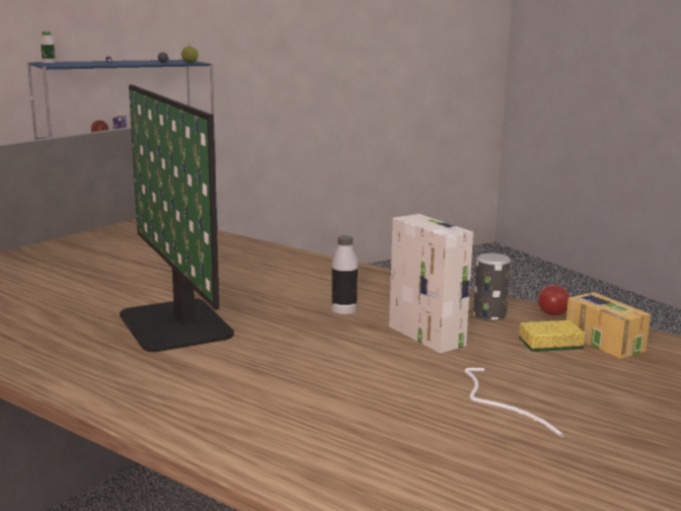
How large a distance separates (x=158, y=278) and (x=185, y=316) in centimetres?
32.2

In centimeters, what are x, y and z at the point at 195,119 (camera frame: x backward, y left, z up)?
(-130.5, 22.7, 21.3)

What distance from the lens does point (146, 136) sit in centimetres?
159.1

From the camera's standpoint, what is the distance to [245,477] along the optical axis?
108.2 centimetres

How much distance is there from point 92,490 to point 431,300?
1386 millimetres

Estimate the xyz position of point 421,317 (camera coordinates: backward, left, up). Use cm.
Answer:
(-150.3, -14.6, -11.3)

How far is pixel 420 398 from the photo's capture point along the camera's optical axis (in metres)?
1.302

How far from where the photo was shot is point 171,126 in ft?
4.683

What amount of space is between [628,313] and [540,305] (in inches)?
8.47

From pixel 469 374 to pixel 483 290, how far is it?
27.4 centimetres

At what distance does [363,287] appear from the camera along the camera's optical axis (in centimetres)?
181.1

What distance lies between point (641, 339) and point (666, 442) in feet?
1.075

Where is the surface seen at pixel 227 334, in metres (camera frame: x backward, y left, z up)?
(-1.520, 0.206, -0.143)

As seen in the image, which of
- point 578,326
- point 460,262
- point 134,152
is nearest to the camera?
point 460,262

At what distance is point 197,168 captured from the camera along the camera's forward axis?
1327mm

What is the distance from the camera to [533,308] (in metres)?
1.698

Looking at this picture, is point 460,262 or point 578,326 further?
point 578,326

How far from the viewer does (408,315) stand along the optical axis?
1.533 metres

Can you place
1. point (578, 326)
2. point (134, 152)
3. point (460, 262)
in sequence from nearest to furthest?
point (460, 262) → point (578, 326) → point (134, 152)

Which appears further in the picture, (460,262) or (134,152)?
(134,152)

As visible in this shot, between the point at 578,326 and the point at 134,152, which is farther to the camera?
the point at 134,152

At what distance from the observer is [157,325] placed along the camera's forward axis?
5.098ft

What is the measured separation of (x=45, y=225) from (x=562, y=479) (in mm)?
1507
